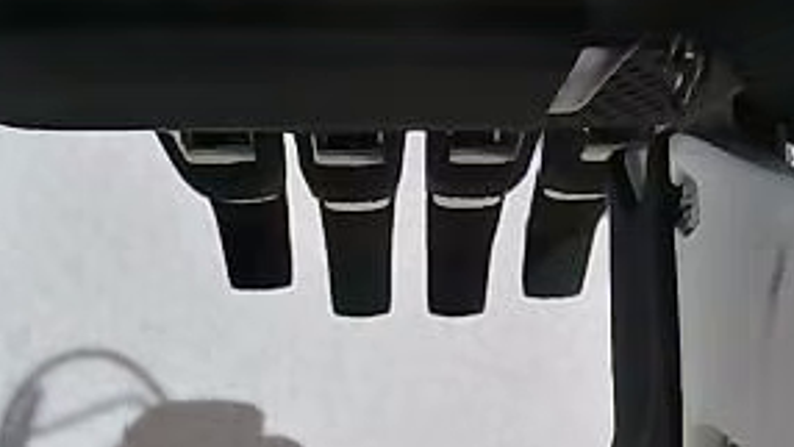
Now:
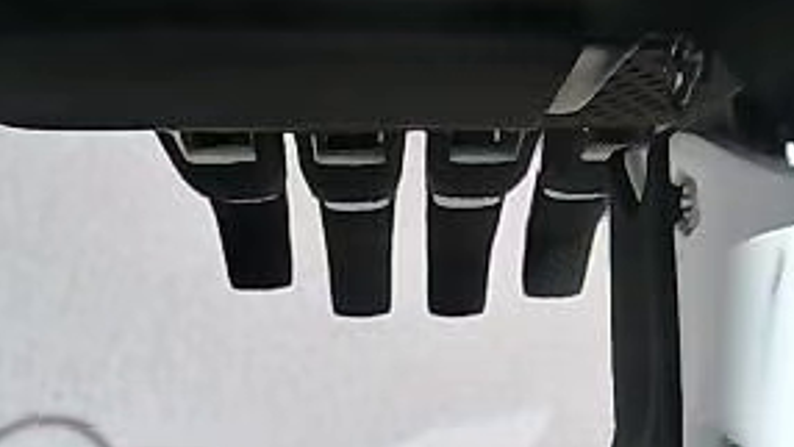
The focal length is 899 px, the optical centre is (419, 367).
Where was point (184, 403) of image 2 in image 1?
[345, 420]
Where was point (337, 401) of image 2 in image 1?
out of view
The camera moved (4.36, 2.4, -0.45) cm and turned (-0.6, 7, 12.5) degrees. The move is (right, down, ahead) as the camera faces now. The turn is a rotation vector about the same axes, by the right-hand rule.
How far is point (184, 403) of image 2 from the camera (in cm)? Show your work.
Same point in image 1: (345, 420)
Lens distortion: small
With the camera's turn undone = (345, 420) rotated by (0.6, -7, -12.5) degrees = (246, 439)
Disparity in x = 246 - 184 = 62 px
Pixels from centre = 246 - 419 = -173 px
Depth = (focal length * move right - pixels from centre * move ahead) / disparity = (899 * 4.36 - (-173) * (-0.45)) / 62 = (3919.64 - 77.85) / 62 = 3841.79 / 62 = 62.0 cm
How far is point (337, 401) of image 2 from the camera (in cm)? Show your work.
Same point in image 1: out of view, so can't triangulate
Estimated depth ≈ 65.7 cm
